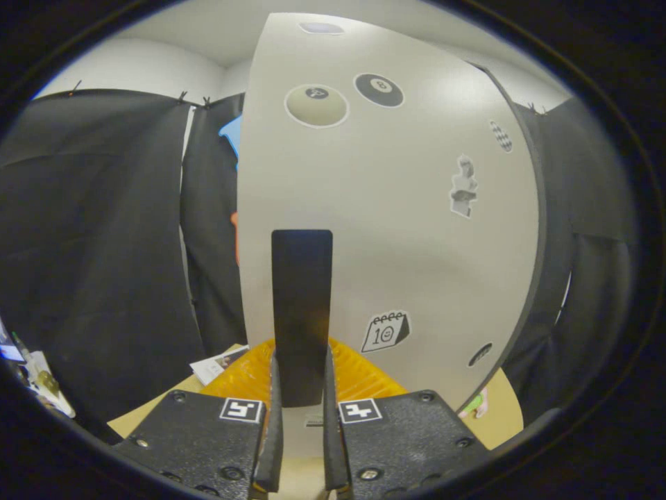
what's the real distance the spot at (279, 294) to the spot at (241, 394)
[millimeters]
Answer: 59 mm
Is the spot at (433, 372) more distant from the camera than 100 mm? (yes/no)
Answer: yes
How far is the spot at (284, 339) away from the spot at (443, 162) in millimeters?
Answer: 208 mm
How far are the spot at (433, 372) and the spot at (173, 382) from each other in millimeters?
Answer: 1196 mm
